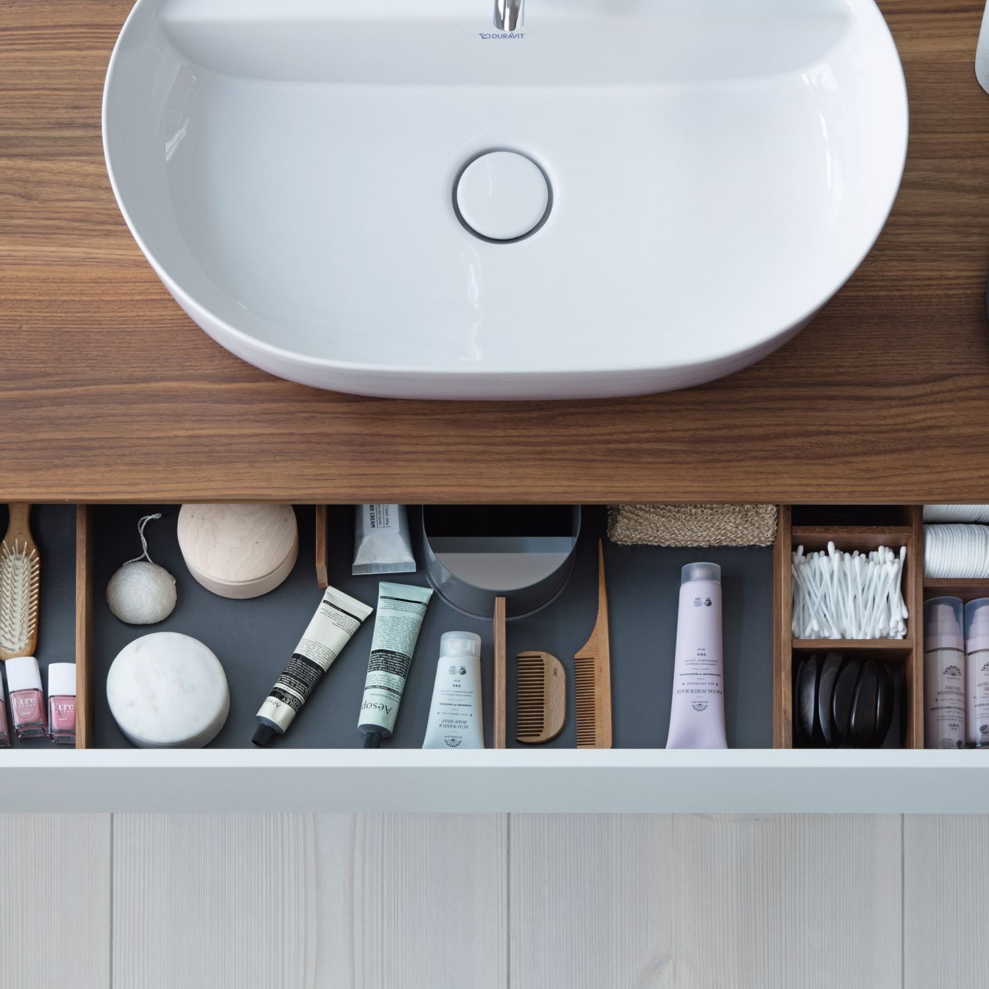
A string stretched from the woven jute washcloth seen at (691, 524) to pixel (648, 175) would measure 0.32 metres.
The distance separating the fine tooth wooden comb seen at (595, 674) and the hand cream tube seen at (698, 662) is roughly 0.09 metres.
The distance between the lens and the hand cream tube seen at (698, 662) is 1.27 metres.
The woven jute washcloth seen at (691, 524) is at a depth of 1.28 metres.
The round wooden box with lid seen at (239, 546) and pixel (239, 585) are 0.04 metres apart.
